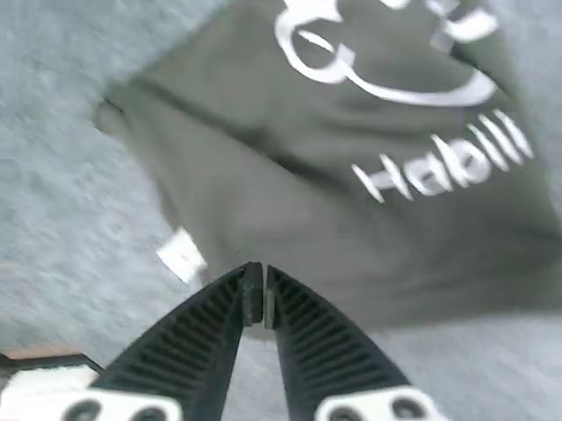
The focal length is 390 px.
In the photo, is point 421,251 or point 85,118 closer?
point 85,118

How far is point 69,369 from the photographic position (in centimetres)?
25.3

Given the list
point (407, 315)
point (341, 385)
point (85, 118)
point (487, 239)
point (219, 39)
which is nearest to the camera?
point (341, 385)

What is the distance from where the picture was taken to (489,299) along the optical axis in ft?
0.726

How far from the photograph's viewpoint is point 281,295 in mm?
116

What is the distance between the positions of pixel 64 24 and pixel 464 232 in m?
0.210

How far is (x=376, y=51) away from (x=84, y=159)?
5.69 inches

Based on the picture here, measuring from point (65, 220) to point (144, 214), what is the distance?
4.3 centimetres

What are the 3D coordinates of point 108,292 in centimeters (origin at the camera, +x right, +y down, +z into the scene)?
(-10.4, 4.7, 22.9)

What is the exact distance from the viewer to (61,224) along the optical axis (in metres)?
0.210

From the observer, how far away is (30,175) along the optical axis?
0.198 m

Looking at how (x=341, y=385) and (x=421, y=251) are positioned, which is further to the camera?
(x=421, y=251)

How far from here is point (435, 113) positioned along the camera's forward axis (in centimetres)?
17.3

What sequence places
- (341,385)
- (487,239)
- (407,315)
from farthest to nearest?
1. (407,315)
2. (487,239)
3. (341,385)

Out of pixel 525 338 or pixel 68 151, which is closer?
pixel 68 151

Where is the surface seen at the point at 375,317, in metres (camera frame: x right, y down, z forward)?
(0.050, 0.062, 0.231)

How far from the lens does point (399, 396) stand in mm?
76

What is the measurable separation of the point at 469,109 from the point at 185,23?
0.418 feet

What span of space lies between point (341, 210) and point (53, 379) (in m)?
0.211

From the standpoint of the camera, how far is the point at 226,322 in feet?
0.338

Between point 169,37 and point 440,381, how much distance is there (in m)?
0.248

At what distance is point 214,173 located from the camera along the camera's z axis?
0.194m

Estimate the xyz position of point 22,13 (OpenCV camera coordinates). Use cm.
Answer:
(-11.3, -8.4, 16.6)
